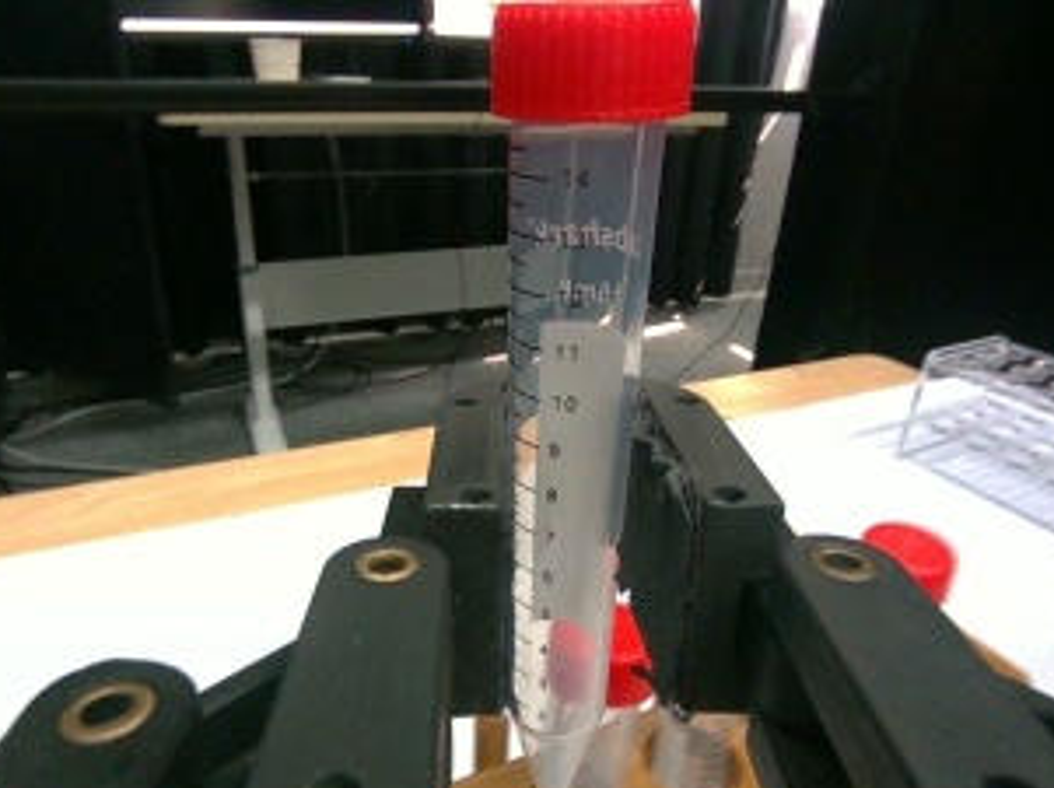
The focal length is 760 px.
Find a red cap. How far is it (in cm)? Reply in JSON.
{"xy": [593, 57], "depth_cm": 6.8}
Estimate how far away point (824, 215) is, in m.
1.422
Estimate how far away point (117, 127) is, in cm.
137.5
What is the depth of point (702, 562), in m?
0.075
